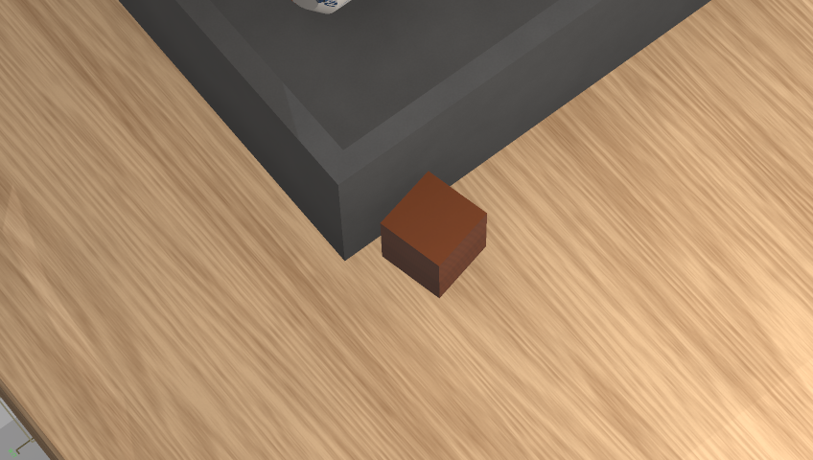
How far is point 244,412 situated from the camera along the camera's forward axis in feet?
3.493

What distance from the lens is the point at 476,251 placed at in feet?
3.579

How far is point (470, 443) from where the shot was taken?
1057mm

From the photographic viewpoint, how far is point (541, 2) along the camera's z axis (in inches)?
45.39

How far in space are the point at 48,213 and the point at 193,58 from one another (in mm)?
97

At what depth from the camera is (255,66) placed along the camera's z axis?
3.465ft

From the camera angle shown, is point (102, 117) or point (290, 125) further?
point (102, 117)

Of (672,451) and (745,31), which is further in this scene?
(745,31)

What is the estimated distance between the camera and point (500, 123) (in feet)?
3.599

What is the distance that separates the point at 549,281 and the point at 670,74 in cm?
12.3

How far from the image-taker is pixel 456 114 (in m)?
1.057

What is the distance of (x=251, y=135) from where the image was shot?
1.102 m

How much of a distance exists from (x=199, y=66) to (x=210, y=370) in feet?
0.462

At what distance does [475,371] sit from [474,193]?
89 mm

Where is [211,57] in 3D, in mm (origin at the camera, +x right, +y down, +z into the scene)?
(-87, -77, 1079)

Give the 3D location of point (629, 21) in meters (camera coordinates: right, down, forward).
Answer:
(0.102, -0.095, 1.108)
